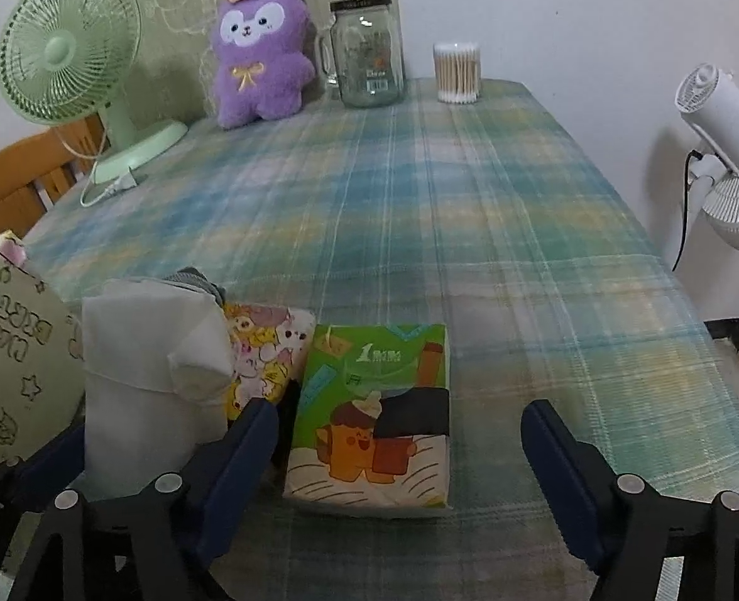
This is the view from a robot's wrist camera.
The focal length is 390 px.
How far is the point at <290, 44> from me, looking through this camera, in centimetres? 41.0 centimetres
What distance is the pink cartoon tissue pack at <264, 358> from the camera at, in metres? 0.151 metres
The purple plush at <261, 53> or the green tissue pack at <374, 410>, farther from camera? the purple plush
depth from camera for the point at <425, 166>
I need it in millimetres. 295 millimetres
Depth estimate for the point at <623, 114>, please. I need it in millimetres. 483 millimetres
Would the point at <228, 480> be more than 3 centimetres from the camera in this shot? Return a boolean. true
